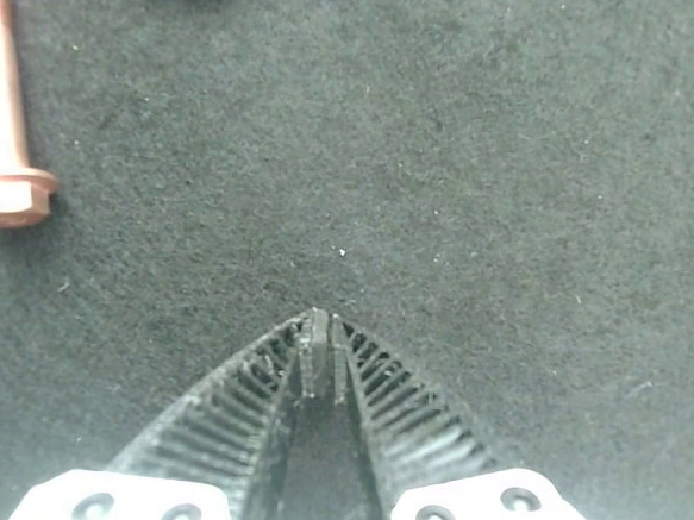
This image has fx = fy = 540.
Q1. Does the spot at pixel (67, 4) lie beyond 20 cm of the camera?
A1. no

